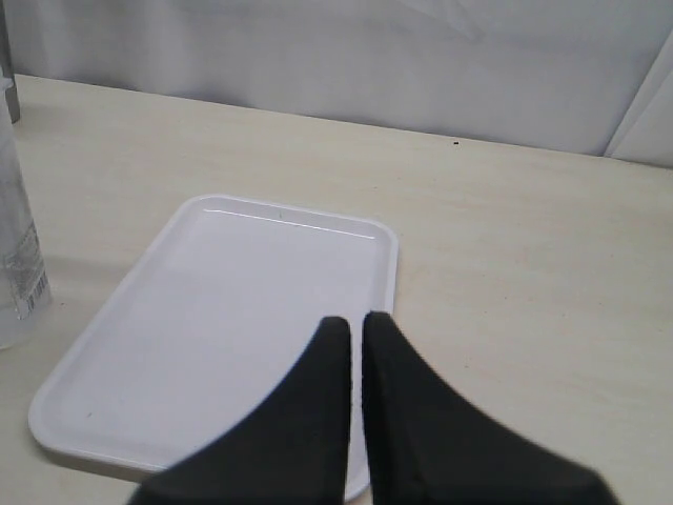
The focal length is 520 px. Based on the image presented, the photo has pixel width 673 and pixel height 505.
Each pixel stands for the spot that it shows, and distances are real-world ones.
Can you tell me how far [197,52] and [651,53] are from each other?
1.764 ft

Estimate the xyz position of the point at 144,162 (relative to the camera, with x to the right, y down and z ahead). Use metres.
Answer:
(-0.204, -0.074, 0.557)

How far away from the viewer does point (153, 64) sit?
696 mm

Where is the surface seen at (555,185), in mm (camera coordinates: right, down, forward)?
(255, -54, 603)

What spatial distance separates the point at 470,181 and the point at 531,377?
28.0 centimetres

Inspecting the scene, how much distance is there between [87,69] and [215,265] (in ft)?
1.48

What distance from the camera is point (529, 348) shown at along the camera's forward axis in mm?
385

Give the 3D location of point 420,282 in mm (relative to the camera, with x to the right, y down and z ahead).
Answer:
(71, 42, 435)

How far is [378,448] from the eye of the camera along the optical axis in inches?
3.58

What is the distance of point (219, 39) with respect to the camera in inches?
25.86

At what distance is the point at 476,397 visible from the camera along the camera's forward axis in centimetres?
34.4

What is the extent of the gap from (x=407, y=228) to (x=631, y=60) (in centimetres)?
33.5

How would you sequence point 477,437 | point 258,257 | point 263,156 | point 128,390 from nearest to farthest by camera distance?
point 477,437 < point 128,390 < point 258,257 < point 263,156

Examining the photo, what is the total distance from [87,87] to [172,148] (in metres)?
0.22

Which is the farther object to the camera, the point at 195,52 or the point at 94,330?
the point at 195,52

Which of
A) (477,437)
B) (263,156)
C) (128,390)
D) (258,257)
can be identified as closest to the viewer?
(477,437)

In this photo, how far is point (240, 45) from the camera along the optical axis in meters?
0.66

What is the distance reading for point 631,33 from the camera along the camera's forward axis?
1.863 ft

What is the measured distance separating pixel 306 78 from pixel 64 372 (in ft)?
1.52

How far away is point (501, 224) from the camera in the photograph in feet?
1.72

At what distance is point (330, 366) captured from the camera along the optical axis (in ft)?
0.29

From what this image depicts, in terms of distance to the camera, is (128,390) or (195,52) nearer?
(128,390)

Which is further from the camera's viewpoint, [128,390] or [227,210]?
[227,210]
